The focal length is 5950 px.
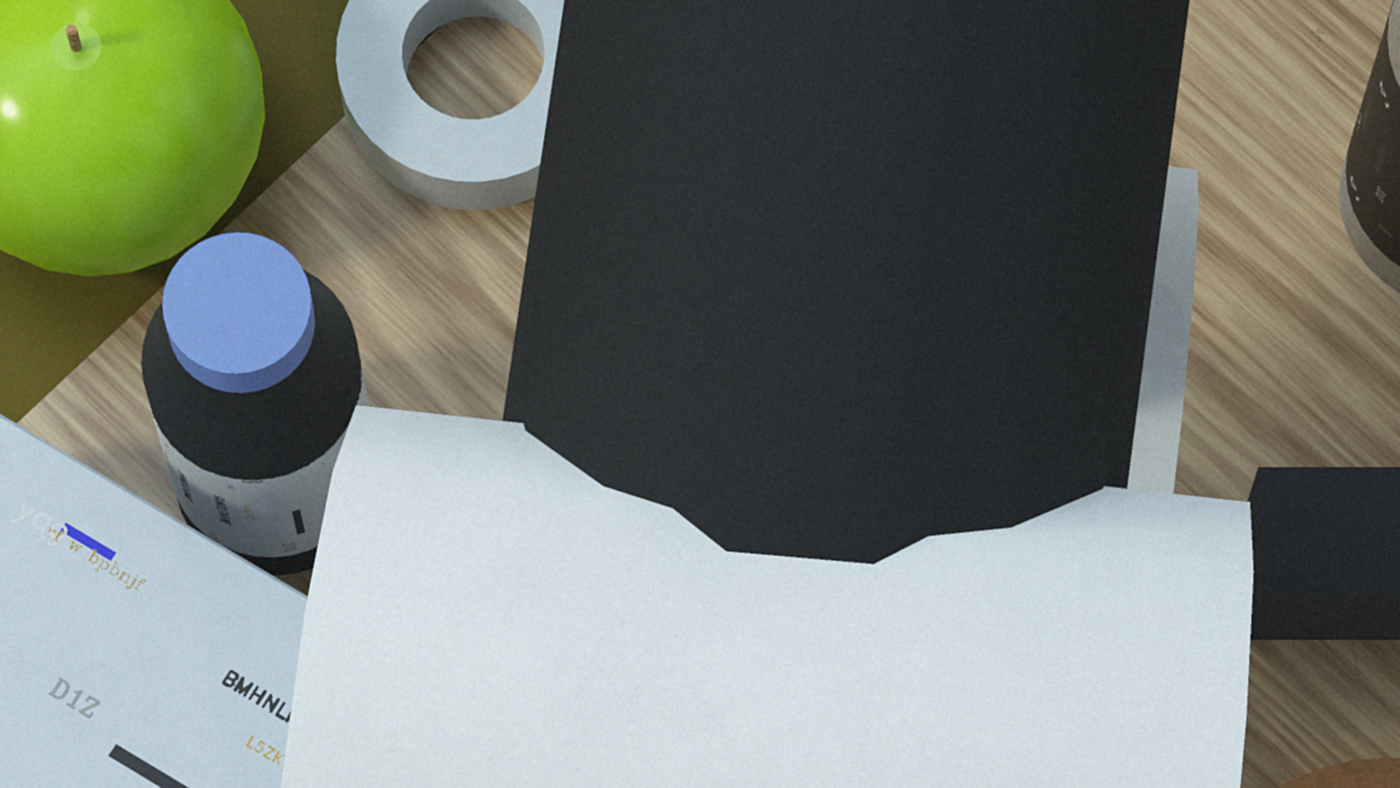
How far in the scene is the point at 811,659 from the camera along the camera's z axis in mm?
714

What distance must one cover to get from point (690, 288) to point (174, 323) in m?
0.476

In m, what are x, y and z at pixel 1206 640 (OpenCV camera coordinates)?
(0.061, 0.030, 0.719)

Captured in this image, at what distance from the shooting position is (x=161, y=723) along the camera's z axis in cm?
122.8

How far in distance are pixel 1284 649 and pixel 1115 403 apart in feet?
1.843

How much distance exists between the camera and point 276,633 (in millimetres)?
1234

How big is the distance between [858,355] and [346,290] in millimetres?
610

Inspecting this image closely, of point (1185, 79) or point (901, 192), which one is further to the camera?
point (1185, 79)

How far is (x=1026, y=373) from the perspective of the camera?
73.7 centimetres

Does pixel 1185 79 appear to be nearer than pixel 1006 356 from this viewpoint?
No

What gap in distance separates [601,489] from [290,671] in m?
0.505

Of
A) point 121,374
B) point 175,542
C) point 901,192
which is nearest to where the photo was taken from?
point 901,192

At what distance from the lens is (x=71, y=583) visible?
1237 mm

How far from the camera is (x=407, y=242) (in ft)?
4.379

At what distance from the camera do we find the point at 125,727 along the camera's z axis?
1228 millimetres

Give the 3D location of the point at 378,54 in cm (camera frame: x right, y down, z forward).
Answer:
(-7.2, -7.6, 132.8)

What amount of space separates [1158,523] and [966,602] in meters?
0.032

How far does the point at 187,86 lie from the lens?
1.281 meters

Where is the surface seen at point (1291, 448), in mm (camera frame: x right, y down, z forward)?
(131, 12, 1320)

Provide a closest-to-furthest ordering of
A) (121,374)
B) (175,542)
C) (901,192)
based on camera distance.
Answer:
(901,192) < (175,542) < (121,374)

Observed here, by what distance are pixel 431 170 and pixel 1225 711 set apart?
24.66 inches

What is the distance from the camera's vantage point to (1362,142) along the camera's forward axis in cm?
129.3
